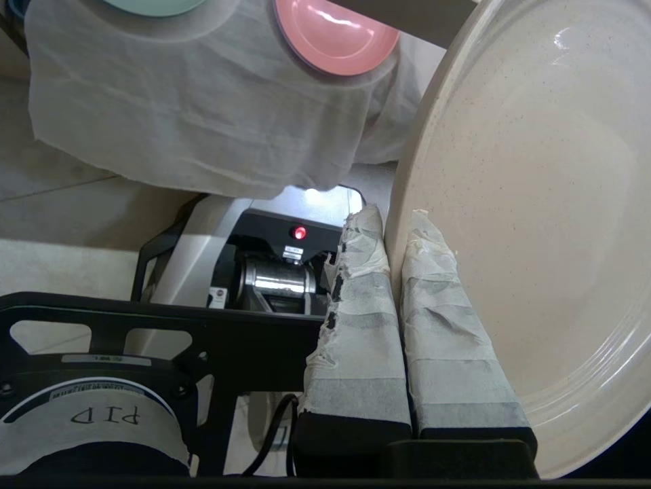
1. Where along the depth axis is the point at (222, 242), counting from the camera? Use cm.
Approximately 88.8 centimetres.
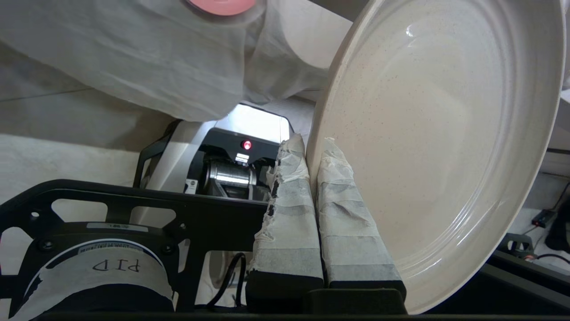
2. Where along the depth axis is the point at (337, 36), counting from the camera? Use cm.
Approximately 70.8 centimetres.
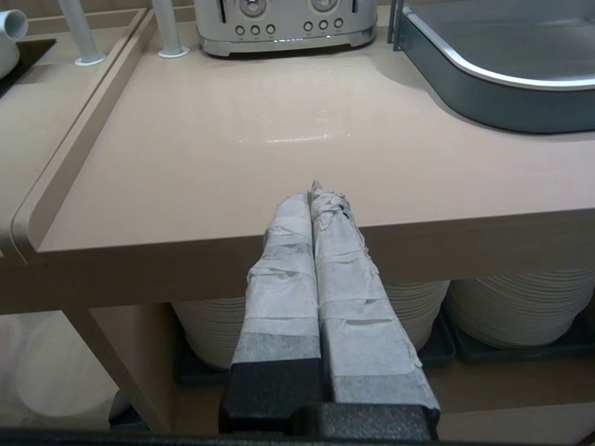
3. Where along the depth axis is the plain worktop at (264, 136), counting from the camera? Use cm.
Approximately 45.8 centimetres.
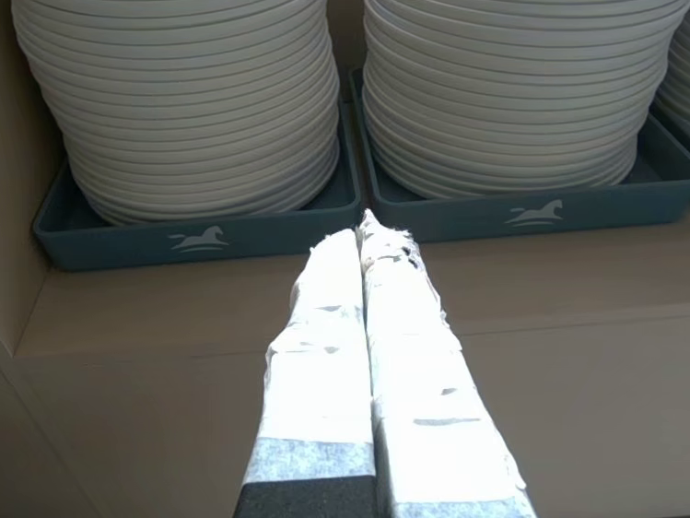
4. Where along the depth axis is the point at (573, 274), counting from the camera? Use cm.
Approximately 42.6 centimetres.
